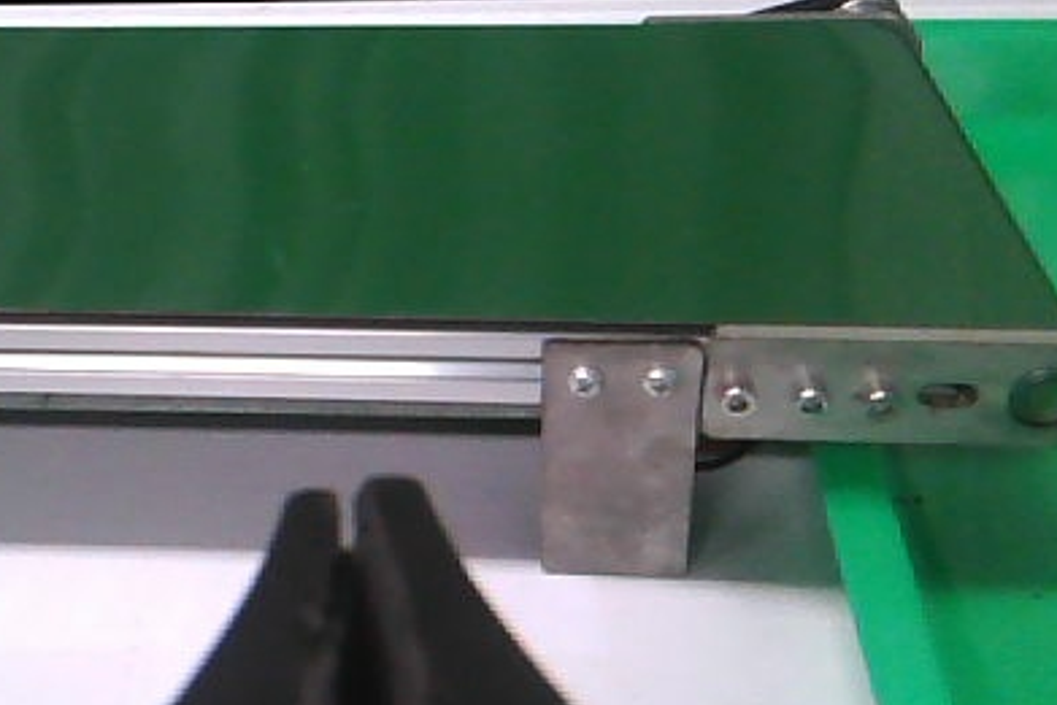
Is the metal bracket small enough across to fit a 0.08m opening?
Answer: Yes
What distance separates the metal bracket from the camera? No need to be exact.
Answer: 0.29m
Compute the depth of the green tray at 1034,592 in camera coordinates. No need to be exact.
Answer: 0.30m
